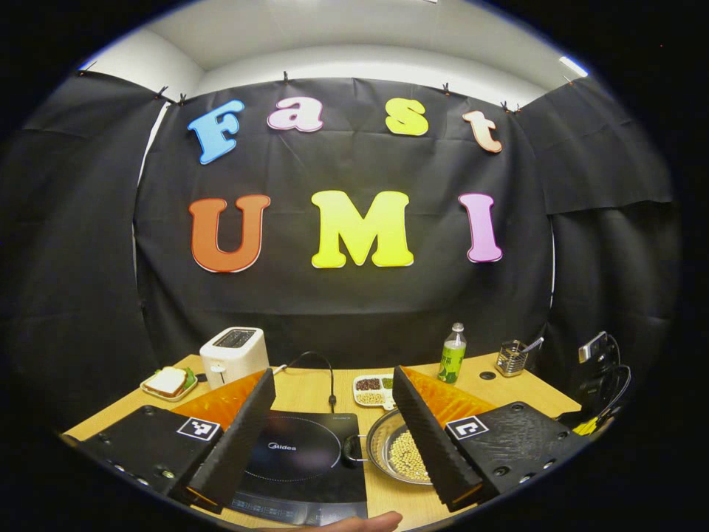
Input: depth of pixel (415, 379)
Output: Roughly 12.4 cm.
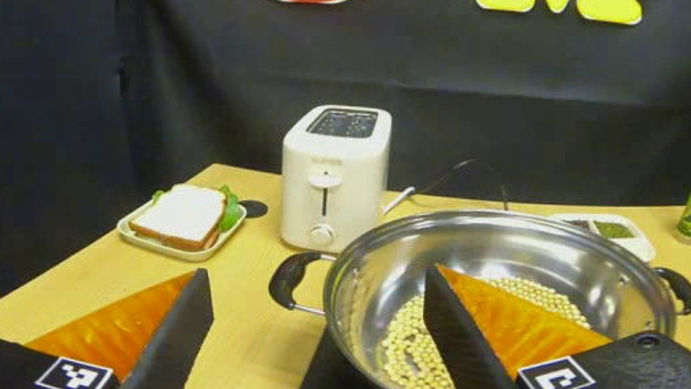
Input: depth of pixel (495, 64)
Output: Roughly 70.3 cm.
